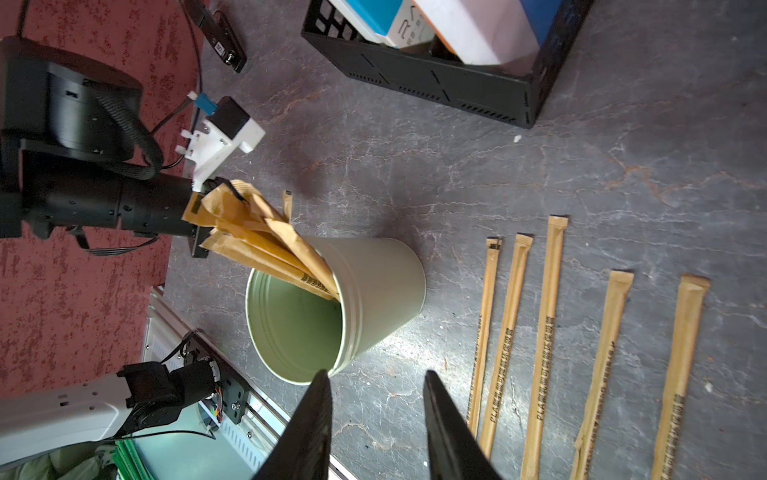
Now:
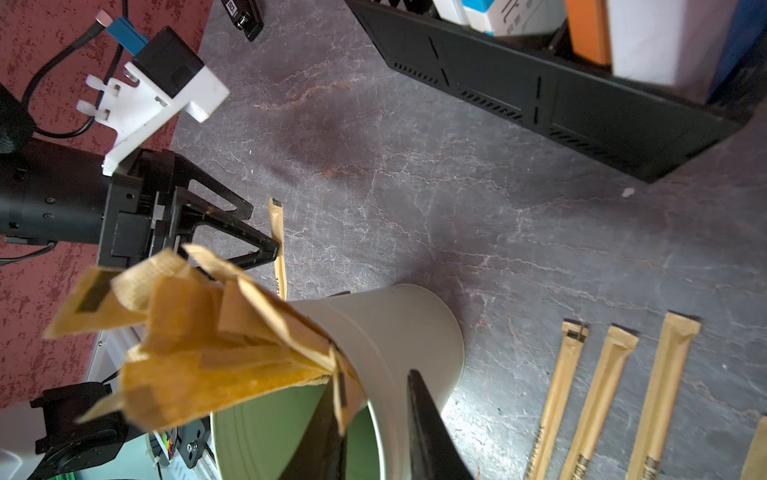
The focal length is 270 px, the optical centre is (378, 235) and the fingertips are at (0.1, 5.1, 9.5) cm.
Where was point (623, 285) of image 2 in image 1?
[521, 204]
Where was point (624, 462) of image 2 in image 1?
[535, 326]
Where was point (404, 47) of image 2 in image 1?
[350, 62]
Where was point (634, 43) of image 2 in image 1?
[462, 44]
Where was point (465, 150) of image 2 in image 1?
[408, 130]
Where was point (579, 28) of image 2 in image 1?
[440, 37]
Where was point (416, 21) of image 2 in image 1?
[349, 45]
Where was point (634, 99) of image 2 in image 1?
[482, 76]
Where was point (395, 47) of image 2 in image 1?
[345, 62]
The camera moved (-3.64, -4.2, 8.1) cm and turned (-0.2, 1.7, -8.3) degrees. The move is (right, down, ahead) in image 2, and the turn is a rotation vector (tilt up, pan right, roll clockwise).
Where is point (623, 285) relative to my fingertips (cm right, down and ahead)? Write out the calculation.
In image 1: (521, 204)
Lens distortion: small
Corrected for the turn = (521, 204) rotated by (0.2, -1.7, 8.3) degrees = (514, 224)
Shift in x = 514 − 623 = -109 px
Pixels from centre = 514 − 378 = 136 px
Depth = (focal length × move right − pixels from centre × move ahead) ÷ shift = (270 × (-3.64) − 136 × 8.1) ÷ (-109) = (-982.8 − 1101.6) ÷ (-109) = -2084.4 ÷ (-109) = 19.1 cm
Right of the camera ≈ 17.4 cm
Down from the camera ≈ 3.3 cm
Offset = (right, down, depth) − fingertips = (17.4, 3.3, 19.1) − (0.1, 5.1, 9.5) = (17.3, -1.8, 9.6) cm
Is that point where the fingertips would close? no
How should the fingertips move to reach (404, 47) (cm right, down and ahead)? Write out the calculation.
In image 1: (350, 62)
Lens distortion: small
Corrected for the turn = (350, 62) rotated by (0.2, -1.7, 8.3) degrees = (367, 57)
Shift in x = 367 − 404 = -37 px
Pixels from centre = 367 − 378 = -11 px
Depth = (focal length × move right − pixels from centre × move ahead) ÷ shift = (270 × (-3.64) − (-11) × 8.1) ÷ (-37) = (-982.8 − (-89.1)) ÷ (-37) = -893.7 ÷ (-37) = 24.2 cm
Right of the camera ≈ 2.3 cm
Down from the camera ≈ -15.7 cm
Offset = (right, down, depth) − fingertips = (2.3, -15.7, 24.2) − (0.1, 5.1, 9.5) = (2.2, -20.8, 14.7) cm
Is that point where the fingertips would close? no
